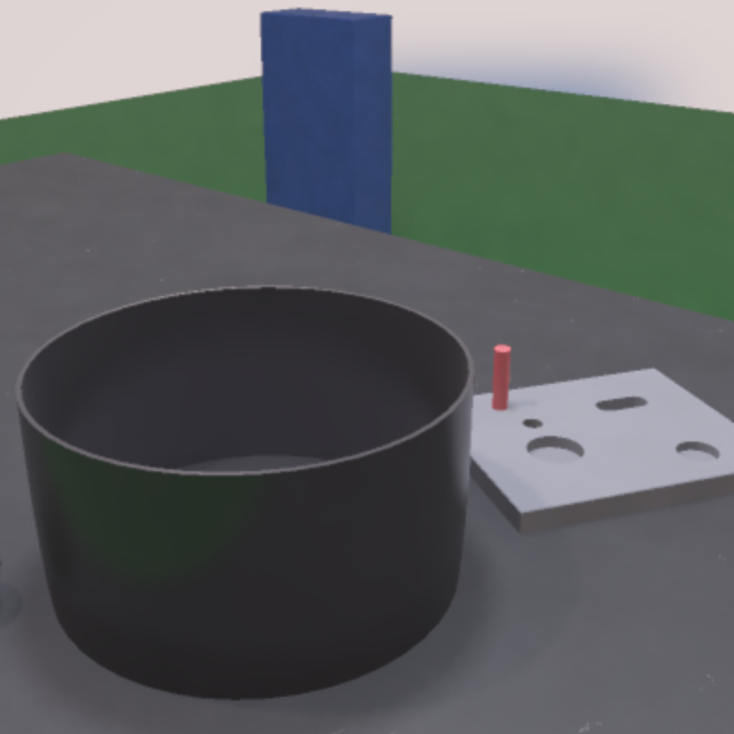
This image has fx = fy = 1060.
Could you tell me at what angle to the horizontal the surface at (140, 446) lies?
~87 degrees.
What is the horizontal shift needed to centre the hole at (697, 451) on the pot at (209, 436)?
~22 centimetres.
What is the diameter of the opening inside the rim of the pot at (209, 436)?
~17 centimetres.
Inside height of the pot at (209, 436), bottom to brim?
~9 centimetres.
